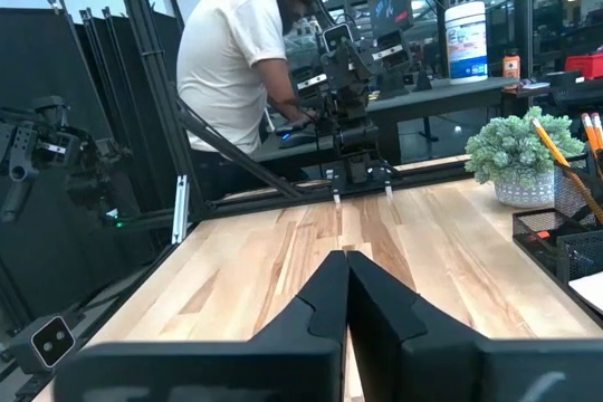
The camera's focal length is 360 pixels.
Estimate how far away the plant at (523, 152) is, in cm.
50.9
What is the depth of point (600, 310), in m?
0.312
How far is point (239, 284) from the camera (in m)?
0.499
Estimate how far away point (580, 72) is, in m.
2.131
